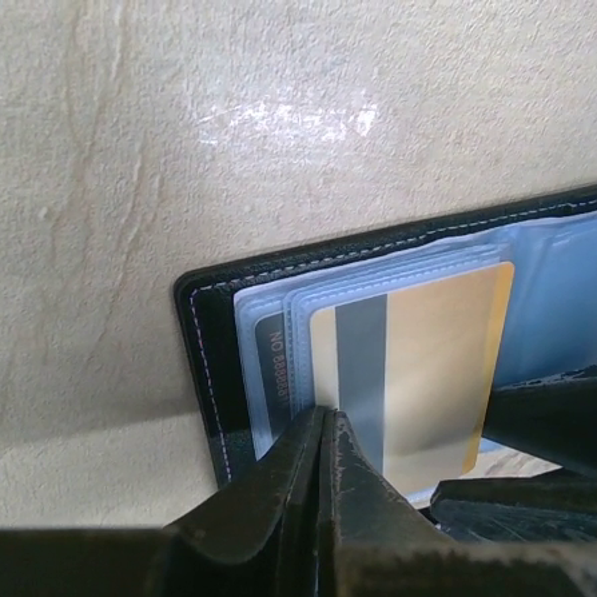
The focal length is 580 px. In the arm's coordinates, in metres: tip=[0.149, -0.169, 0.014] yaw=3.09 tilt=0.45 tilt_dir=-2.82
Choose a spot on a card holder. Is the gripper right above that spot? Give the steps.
Card holder: pixel (209, 286)
Spot straight below the gripper: (306, 390)
Gap right in the picture ≈ -0.021 m
Gap up in the picture ≈ 0.043 m
Picture right, in the arm's axes = (cos(yaw), sin(yaw)) = (cos(3.09), sin(3.09)) = (-0.999, 0.052)
Picture up, in the arm's axes = (-sin(yaw), cos(yaw)) = (-0.052, -0.999)
Move = gap right × picture right + gap up × picture up = -0.021 × (-0.999, 0.052) + 0.043 × (-0.052, -0.999) = (0.019, -0.044) m
Goal = tip + move = (0.149, -0.169) + (0.019, -0.044) = (0.168, -0.213) m
Distance to move = √(0.019² + (-0.044)²) = 0.048 m
Lined up (within 0.02 m)? 0.048 ≥ 0.02, so no
